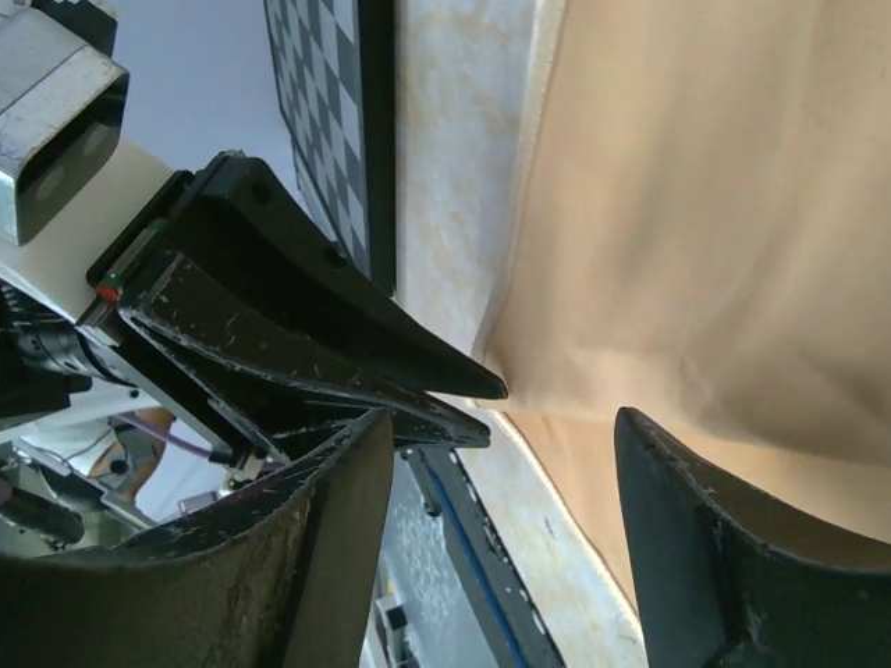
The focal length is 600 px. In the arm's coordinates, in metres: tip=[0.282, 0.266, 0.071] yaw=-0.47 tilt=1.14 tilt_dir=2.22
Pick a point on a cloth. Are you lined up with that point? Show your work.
Cloth: pixel (808, 277)
Where the gripper would land if lowered straight down: (683, 369)
Offset right in the picture ≈ 0.033 m
Offset up in the picture ≈ 0.040 m
Picture right, in the arm's axes = (cos(yaw), sin(yaw)) = (cos(-0.47), sin(-0.47)) = (0.892, -0.453)
Picture up, in the arm's axes = (-sin(yaw), cos(yaw)) = (0.453, 0.892)
Move = offset right * picture right + offset up * picture up = 0.033 * (0.892, -0.453) + 0.040 * (0.453, 0.892) = (0.048, 0.021) m
Target = tip + move = (0.282, 0.266) + (0.048, 0.021) = (0.330, 0.287) m
Length of the move = sqrt(0.048^2 + 0.021^2) = 0.052 m
Lined up (within 0.02 m)? 0.052 >= 0.02, so no
